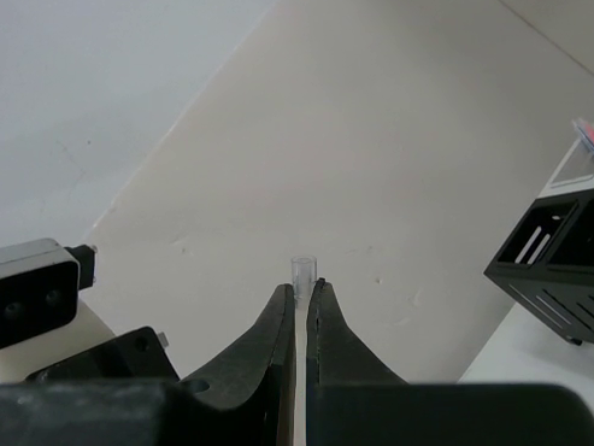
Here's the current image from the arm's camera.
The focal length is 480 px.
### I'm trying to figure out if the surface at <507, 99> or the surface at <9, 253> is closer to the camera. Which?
The surface at <9, 253> is closer to the camera.

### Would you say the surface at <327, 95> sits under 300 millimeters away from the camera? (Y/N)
N

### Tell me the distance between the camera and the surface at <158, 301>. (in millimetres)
Looks like 696 millimeters.

